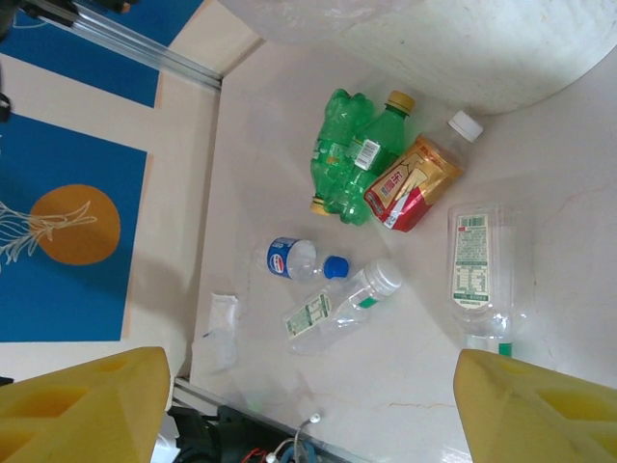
- Would a gripper nudging the green-and-white label near (469,282) straight to the image's closest side edge push it right or left?
- right
- Suppose the blue cap near (335,265) and the green-and-white label near (469,282) swapped spots. In the image, which side of the blue cap near (335,265) would the green-and-white label near (469,282) then be on: right or left?
- left
- If a portrait-mode effect kept the foreground crisp and blurred the background, which of the blue cap near (335,265) or the green-and-white label near (469,282) would end up sharper?
- the green-and-white label
